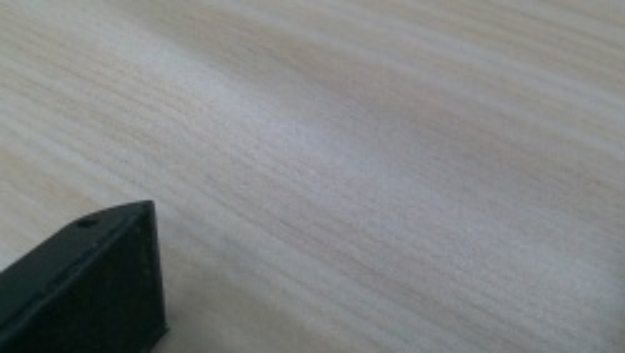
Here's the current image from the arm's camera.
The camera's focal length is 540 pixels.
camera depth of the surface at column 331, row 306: 0.100 meters
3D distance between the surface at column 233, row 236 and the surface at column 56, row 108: 0.052 meters
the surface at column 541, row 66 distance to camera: 0.118 meters
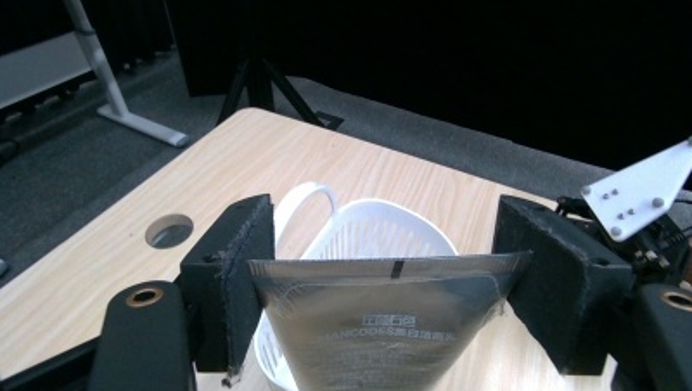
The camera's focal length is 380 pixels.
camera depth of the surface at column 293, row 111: 1.847 meters
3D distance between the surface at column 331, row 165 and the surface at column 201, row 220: 0.174 meters
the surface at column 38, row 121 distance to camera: 1.704 meters
